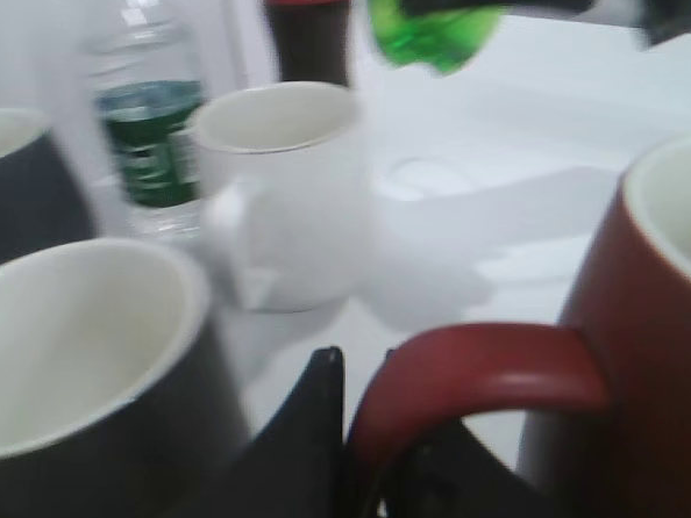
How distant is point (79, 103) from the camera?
1.292ft

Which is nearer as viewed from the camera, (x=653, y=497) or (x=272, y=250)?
(x=653, y=497)

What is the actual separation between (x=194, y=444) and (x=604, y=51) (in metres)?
0.56

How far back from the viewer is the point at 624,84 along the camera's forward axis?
1.581ft

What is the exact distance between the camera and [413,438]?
0.08 meters

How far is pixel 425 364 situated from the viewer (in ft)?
0.25

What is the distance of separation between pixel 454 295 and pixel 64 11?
12.01 inches

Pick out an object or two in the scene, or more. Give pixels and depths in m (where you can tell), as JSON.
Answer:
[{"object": "water bottle", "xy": [151, 142]}, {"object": "cola bottle", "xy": [310, 24], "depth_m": 0.352}]

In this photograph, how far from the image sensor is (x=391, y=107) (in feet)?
1.60

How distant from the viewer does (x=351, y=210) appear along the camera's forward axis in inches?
10.58

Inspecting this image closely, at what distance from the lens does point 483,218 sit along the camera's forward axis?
1.106 feet

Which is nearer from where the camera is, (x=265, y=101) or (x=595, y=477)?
(x=595, y=477)

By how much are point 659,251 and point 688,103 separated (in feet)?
1.48

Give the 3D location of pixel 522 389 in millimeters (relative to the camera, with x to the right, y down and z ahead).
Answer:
(22, 16, 71)

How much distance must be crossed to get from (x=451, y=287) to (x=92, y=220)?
0.20 metres

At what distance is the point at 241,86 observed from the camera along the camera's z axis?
509 mm

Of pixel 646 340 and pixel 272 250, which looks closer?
pixel 646 340

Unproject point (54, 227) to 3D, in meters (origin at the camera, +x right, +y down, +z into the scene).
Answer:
(-0.145, -0.016, 0.289)
